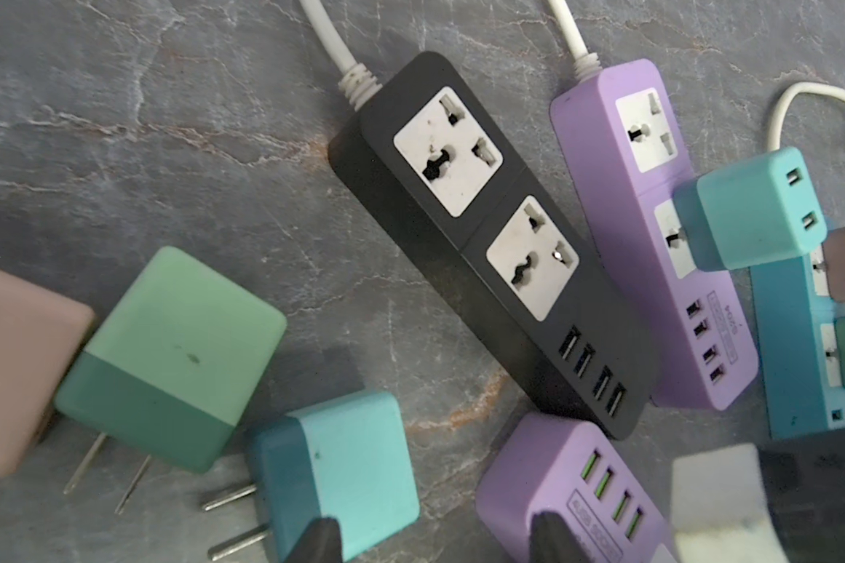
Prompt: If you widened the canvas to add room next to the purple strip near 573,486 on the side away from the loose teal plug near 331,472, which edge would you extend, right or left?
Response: Right

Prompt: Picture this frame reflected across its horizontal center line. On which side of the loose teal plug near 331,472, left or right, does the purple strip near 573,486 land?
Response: Right

